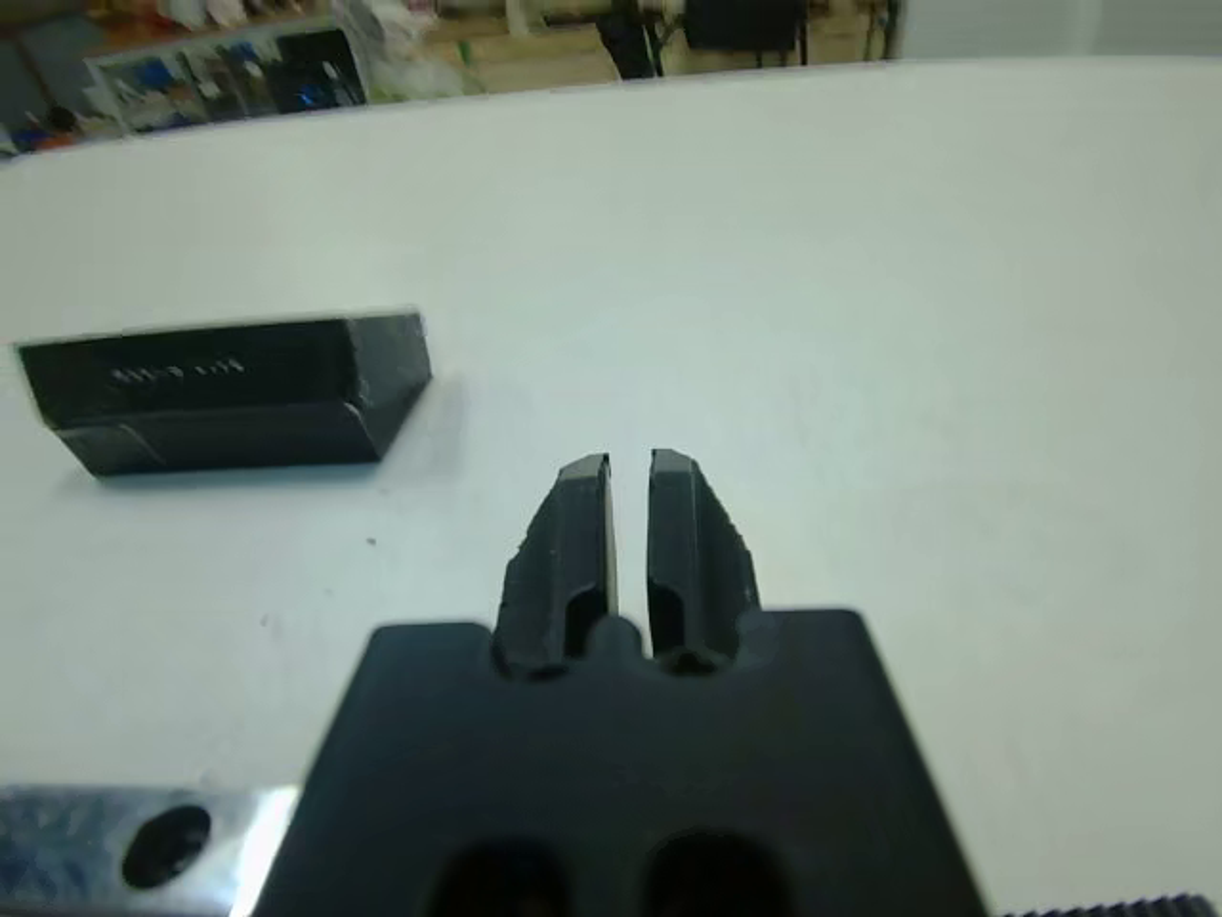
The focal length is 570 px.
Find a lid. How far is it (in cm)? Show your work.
Position in the image: (210, 363)
Endpoints: (221, 325), (232, 468)
Apparent size = sqrt((232 - 221)**2 + (468 - 325)**2) = 143 px
True size ~ 5.5 cm
Depth = focal length * true size / apparent size = 570 * 5.5 / 143 = 21.9 cm
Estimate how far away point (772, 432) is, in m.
0.205
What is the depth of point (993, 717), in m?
0.131
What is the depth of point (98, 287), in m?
0.362
